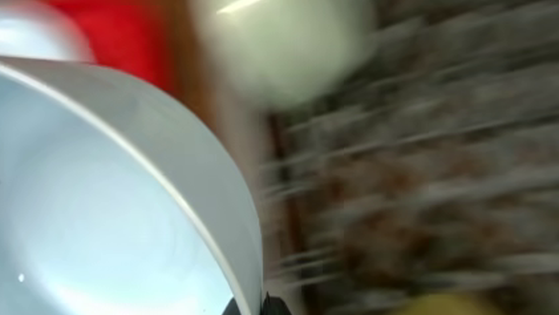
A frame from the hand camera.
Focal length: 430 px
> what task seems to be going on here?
probably holding or moving a bowl
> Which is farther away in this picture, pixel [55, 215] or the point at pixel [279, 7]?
point at pixel [279, 7]
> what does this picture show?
a pale bluish bowl is close to the camera on the left, with a blurry background of a rough brick-like surface and some red, pale green and yellow shapes.
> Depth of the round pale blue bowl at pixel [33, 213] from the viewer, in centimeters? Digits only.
13.3
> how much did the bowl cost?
can't tell from the photo
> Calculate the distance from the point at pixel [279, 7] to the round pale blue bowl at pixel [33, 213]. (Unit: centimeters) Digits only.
17.4
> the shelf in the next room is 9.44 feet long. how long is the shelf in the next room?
the shelf in the next room is 9.44 feet long.
